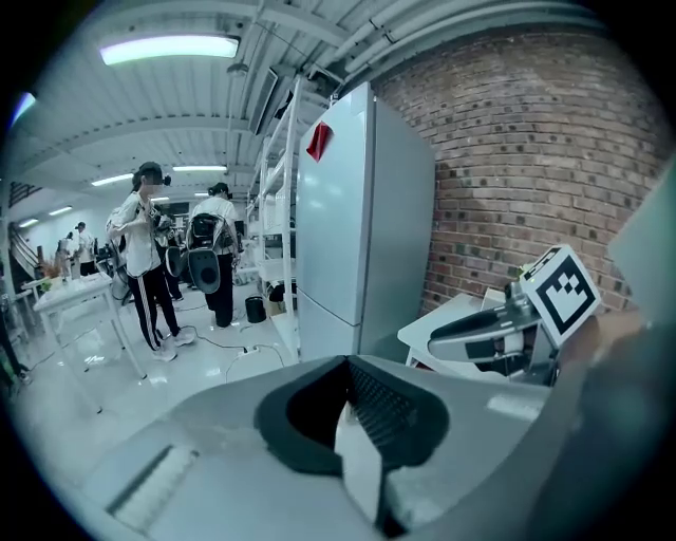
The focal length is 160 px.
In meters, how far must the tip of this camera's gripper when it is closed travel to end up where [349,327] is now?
0.448

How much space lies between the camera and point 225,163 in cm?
285.9

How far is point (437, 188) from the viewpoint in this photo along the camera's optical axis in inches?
28.98

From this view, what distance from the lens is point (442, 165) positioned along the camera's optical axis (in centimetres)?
68.6

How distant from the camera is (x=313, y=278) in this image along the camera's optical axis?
0.704 metres

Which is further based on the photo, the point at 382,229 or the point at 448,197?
the point at 448,197

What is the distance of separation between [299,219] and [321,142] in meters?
0.372

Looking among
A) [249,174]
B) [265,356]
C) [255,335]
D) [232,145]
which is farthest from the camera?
[249,174]

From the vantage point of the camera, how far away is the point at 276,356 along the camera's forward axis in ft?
3.810

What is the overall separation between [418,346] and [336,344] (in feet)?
1.202

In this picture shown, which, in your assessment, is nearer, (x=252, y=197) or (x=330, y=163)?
(x=330, y=163)

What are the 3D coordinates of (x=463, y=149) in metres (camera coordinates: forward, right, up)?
(0.571, 0.627, 0.651)

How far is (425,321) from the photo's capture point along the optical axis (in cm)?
45.4

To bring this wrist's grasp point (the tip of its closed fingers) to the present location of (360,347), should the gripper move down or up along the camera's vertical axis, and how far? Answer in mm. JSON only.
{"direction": "down", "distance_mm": 229}

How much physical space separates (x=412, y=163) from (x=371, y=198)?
1.047 ft

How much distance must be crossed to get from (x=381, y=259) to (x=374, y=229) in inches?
4.36

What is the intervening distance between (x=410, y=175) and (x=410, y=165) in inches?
1.79

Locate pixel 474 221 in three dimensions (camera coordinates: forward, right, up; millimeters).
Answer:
(619, 647, 262)

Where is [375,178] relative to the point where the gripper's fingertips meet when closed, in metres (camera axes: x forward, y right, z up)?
(0.333, 0.097, 0.355)

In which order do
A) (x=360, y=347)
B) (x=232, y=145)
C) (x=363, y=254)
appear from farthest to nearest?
(x=232, y=145)
(x=360, y=347)
(x=363, y=254)

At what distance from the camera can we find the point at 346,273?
51.9 centimetres

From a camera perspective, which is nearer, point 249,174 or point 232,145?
point 232,145

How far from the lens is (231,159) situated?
2.735 m

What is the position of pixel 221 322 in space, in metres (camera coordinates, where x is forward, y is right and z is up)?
(1.438, -1.297, -0.515)

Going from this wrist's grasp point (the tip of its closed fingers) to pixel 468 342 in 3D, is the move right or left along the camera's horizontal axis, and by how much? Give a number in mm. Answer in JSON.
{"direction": "right", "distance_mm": 123}

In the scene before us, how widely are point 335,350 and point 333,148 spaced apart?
2.592 ft

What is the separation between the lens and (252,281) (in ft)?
9.509
